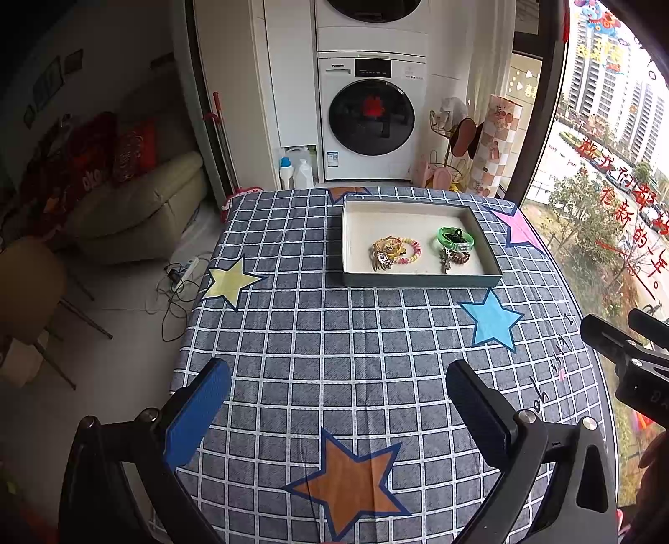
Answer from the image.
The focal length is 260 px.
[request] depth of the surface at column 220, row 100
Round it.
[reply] The surface at column 220, row 100 sits about 85cm away.
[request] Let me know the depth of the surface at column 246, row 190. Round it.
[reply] Estimated at 124cm.
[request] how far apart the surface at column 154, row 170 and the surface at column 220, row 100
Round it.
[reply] 46cm
